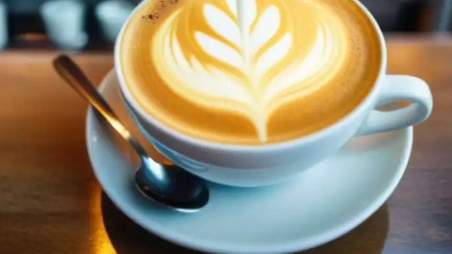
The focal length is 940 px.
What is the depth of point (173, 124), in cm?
42.6
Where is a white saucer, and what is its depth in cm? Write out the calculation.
Location: (260, 208)
Endpoints: (106, 193), (386, 198)
Size in pixels = sqrt((386 - 106)^2 + (198 - 193)^2) = 280 px
True size ≈ 13.2 cm
Depth = focal length * true size / size in pixels = 940 * 13.2 / 280 = 44.3 cm
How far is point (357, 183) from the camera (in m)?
0.451
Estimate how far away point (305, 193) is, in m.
0.449
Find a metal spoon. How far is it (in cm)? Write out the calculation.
Location: (149, 170)
Endpoints: (55, 58), (194, 211)
Size in pixels = sqrt((194 - 55)^2 + (211 - 58)^2) = 207 px
True size ≈ 9.8 cm
Depth = focal length * true size / size in pixels = 940 * 9.8 / 207 = 44.5 cm
